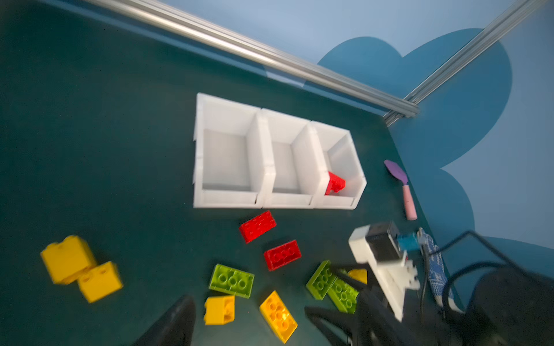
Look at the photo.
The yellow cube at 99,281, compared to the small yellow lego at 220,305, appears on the left side in the image.
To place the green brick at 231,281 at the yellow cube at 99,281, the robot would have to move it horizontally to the left in the image.
